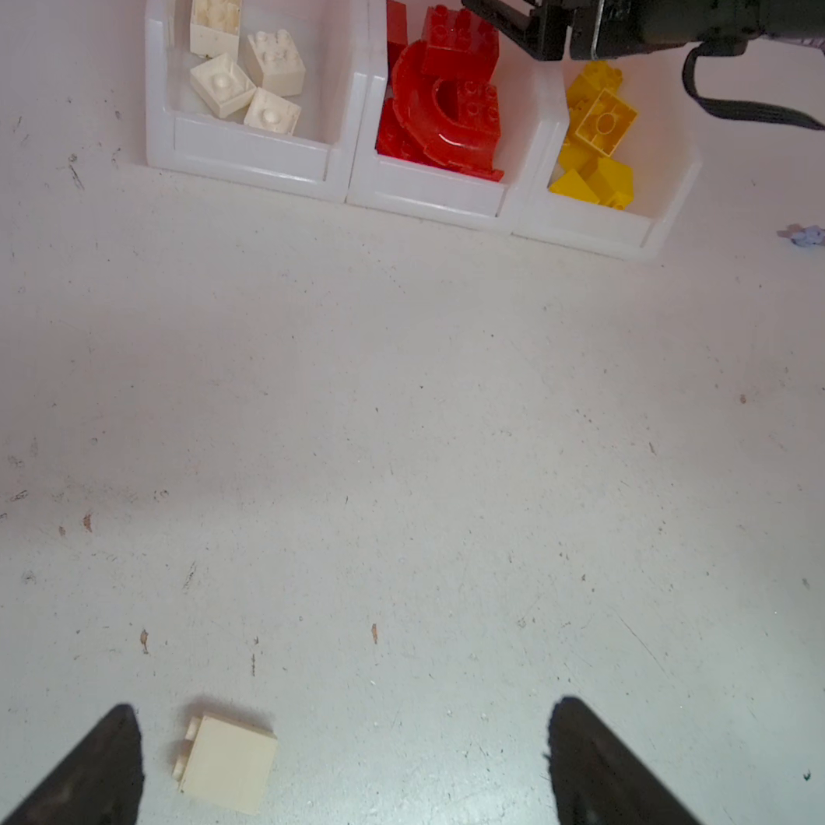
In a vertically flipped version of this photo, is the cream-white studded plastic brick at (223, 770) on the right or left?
Left.
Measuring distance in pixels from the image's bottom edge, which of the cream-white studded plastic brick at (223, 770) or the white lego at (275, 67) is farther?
The white lego.
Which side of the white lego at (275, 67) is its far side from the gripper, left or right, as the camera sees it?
Left.
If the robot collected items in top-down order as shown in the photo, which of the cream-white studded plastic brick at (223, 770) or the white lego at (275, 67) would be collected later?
The cream-white studded plastic brick.
